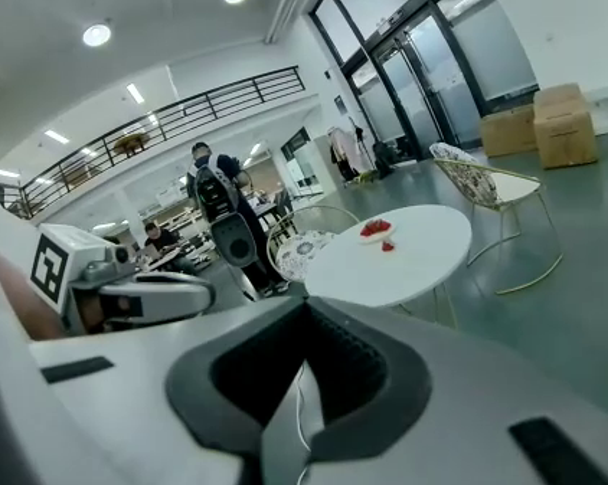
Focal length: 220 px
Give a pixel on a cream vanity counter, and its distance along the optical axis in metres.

I don't see any cream vanity counter in this image.

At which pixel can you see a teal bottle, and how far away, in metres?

I can't tell, because I don't see any teal bottle.

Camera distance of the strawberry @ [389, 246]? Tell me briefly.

About 0.57 m from the camera.

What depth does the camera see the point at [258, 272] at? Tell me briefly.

Around 2.12 m.

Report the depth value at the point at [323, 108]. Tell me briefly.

About 4.98 m.

